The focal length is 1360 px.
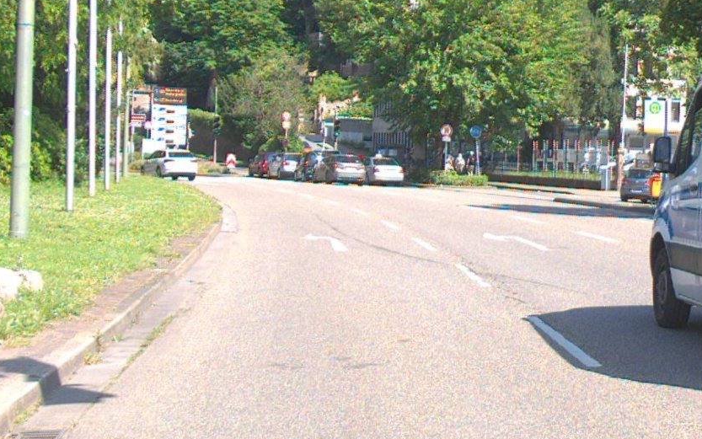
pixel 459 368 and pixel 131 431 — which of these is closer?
pixel 131 431

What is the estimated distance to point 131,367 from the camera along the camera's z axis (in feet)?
32.7

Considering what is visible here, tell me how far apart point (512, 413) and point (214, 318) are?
17.2 feet

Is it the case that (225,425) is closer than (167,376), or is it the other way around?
(225,425)

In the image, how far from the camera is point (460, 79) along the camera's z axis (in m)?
67.6

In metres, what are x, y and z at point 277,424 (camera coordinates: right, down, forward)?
(-0.40, 1.09, 7.84)

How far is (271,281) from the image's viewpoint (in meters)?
16.4

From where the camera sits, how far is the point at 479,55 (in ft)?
225

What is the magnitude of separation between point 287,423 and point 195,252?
38.0 ft

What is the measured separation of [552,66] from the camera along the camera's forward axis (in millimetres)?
72164

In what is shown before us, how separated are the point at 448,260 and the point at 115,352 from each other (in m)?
8.95

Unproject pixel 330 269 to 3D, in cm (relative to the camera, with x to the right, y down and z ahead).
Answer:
(-25, 62, 1813)

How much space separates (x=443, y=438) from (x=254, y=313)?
6111 mm

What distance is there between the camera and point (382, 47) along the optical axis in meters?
71.3

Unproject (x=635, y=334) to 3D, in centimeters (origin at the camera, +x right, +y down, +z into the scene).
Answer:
(238, 93, 1130)

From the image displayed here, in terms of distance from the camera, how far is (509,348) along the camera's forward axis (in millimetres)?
10700

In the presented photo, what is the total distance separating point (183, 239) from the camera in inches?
846

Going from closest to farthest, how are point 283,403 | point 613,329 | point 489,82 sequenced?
point 283,403
point 613,329
point 489,82

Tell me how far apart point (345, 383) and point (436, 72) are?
6057 cm

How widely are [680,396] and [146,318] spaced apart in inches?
235

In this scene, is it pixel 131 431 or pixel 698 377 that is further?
pixel 698 377

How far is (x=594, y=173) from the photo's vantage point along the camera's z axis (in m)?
75.3

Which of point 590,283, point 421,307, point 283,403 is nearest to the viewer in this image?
point 283,403
